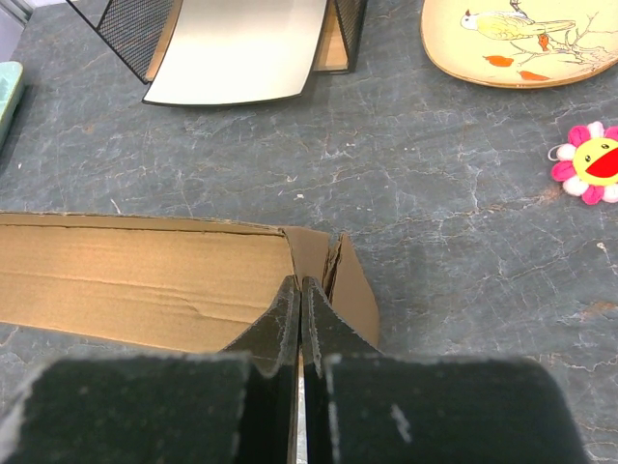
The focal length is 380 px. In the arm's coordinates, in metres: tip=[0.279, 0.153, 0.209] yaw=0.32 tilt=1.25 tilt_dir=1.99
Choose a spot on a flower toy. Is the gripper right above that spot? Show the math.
Flower toy: at (586, 166)
Where the gripper would land: (373, 336)
Gap right in the image: about 0.186 m
Gap up in the image: about 0.125 m
Image right, in the arm's axes = (cos(yaw), sin(yaw)) = (cos(0.32), sin(0.32)) = (0.949, 0.315)
Image up, in the arm's axes = (-sin(yaw), cos(yaw)) = (-0.315, 0.949)
Move = gap right * image right + gap up * image up = 0.186 * (0.949, 0.315) + 0.125 * (-0.315, 0.949) = (0.137, 0.177) m
Target = tip + move = (0.279, 0.153) + (0.137, 0.177) = (0.416, 0.330) m
Distance to move = sqrt(0.137^2 + 0.177^2) = 0.224 m
Lined up (within 0.02 m)? 0.224 >= 0.02, so no
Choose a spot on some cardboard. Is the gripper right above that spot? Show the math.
Cardboard: at (157, 282)
Where the gripper would land: (373, 336)
Gap right in the image: about -0.083 m
Gap up in the image: about 0.012 m
Image right, in the arm's axes = (cos(yaw), sin(yaw)) = (cos(0.32), sin(0.32)) = (0.949, 0.315)
Image up, in the arm's axes = (-sin(yaw), cos(yaw)) = (-0.315, 0.949)
Move = gap right * image right + gap up * image up = -0.083 * (0.949, 0.315) + 0.012 * (-0.315, 0.949) = (-0.083, -0.015) m
Target = tip + move = (0.279, 0.153) + (-0.083, -0.015) = (0.196, 0.138) m
Distance to move = sqrt((-0.083)^2 + (-0.015)^2) = 0.084 m
Lined up (within 0.02 m)? 0.084 >= 0.02, so no
